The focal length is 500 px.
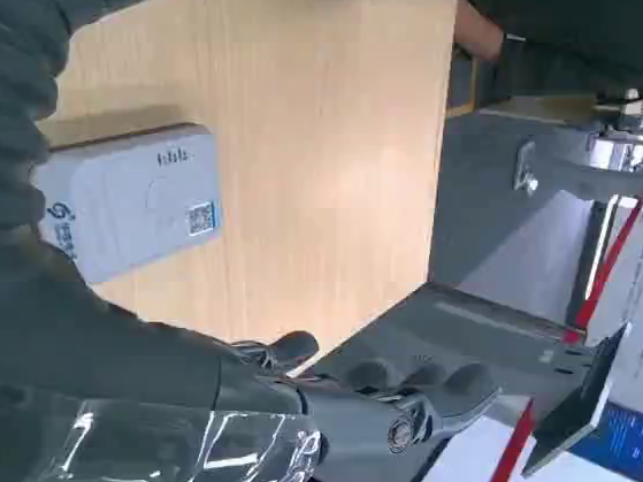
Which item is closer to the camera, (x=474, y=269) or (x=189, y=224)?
(x=189, y=224)

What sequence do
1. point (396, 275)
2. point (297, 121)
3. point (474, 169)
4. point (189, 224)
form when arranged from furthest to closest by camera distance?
point (474, 169), point (396, 275), point (297, 121), point (189, 224)

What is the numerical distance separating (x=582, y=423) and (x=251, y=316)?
41.20 inches

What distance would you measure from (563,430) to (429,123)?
984 millimetres

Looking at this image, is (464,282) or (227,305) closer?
(227,305)

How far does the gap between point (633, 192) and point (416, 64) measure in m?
3.203

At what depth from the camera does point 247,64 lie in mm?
419

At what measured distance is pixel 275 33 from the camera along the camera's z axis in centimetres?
43.4

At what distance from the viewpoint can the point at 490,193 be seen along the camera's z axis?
10.696 feet

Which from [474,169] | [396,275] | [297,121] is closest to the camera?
[297,121]

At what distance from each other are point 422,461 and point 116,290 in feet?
11.341

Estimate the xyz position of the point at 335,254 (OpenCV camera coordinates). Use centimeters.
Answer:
(1.8, 1.6, 59.2)

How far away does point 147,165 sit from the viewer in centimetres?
34.0

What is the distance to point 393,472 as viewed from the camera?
3010 millimetres

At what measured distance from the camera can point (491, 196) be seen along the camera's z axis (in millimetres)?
3267

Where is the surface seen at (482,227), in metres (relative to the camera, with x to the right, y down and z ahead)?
(1.097, -0.095, 3.283)

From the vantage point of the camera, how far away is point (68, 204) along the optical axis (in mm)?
307

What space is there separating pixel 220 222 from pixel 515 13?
698mm

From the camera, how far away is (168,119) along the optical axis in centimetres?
37.5

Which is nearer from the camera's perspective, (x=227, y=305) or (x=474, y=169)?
(x=227, y=305)

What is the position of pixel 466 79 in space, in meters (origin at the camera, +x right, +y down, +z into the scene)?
(0.754, -0.837, 2.519)

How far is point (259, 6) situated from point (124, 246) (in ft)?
0.728

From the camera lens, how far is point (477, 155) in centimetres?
293.5
